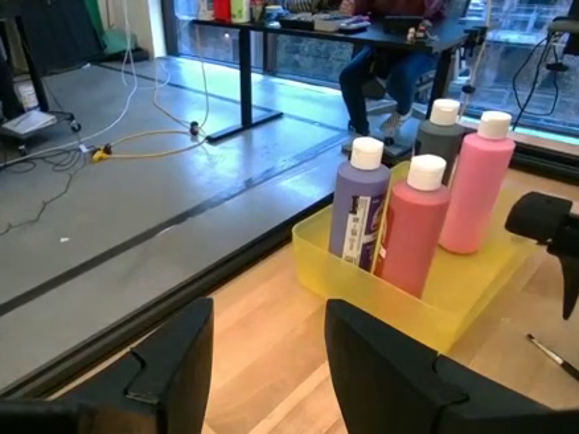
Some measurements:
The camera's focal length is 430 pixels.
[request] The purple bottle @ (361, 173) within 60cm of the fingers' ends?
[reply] Yes.
